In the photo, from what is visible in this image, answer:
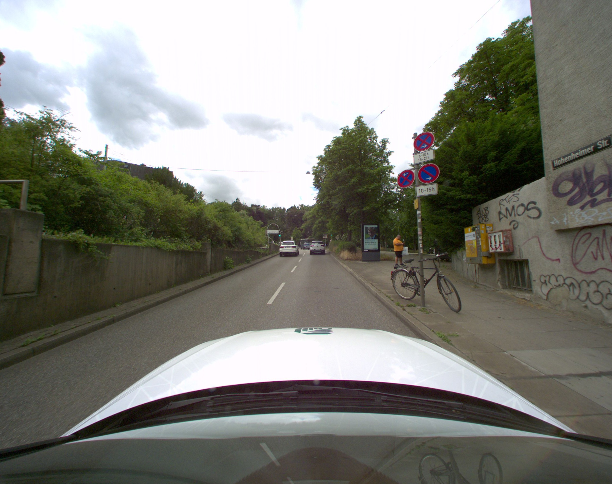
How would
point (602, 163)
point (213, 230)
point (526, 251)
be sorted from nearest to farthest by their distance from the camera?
point (602, 163)
point (526, 251)
point (213, 230)

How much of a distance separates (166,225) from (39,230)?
533cm

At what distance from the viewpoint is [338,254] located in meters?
20.8

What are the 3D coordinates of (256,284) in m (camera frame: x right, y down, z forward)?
(-2.00, 1.61, 8.47)

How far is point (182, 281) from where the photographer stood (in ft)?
25.6

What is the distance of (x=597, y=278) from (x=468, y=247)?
3140 millimetres

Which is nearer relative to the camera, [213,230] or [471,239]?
[471,239]

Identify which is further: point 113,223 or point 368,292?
point 113,223

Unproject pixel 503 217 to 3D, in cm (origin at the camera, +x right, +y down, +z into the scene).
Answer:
(456, -54, 539)

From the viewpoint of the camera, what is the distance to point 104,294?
486cm

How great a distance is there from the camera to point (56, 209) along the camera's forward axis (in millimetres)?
5139

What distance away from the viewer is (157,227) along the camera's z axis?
9378 mm

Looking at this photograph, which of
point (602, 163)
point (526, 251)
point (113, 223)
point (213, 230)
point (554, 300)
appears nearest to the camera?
point (602, 163)

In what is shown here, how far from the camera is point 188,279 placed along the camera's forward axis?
8133mm

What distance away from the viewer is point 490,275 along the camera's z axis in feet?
19.7

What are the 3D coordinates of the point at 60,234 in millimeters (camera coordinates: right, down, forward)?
(-4577, -116, 4194)

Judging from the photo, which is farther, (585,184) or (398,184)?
(398,184)

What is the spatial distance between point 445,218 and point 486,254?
2.62m

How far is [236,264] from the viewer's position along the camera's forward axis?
1328 centimetres

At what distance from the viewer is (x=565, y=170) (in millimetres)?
3825

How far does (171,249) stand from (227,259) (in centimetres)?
480

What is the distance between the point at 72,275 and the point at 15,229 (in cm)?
110

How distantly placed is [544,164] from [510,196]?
1.11 metres
